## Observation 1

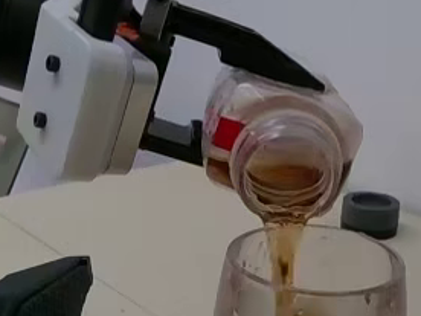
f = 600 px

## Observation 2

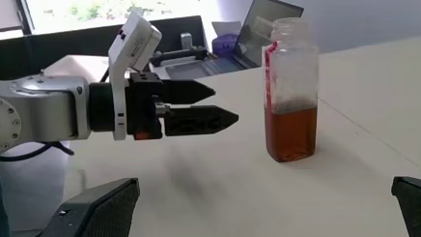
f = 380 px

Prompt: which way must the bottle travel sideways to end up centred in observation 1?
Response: Left.

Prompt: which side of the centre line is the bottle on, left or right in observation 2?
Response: Right.

